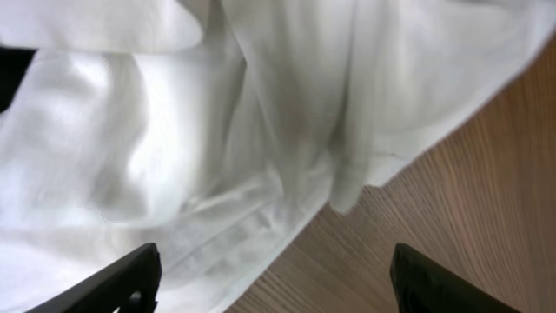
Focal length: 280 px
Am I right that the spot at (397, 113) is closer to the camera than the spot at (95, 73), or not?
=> no
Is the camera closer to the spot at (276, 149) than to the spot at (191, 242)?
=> yes
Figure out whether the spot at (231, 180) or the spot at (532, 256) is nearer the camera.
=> spot at (231, 180)
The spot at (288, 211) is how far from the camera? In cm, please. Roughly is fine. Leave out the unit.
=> 17
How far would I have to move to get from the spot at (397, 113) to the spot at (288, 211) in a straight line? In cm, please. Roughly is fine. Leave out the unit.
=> 8
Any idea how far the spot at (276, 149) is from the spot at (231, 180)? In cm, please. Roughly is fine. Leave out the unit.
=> 3
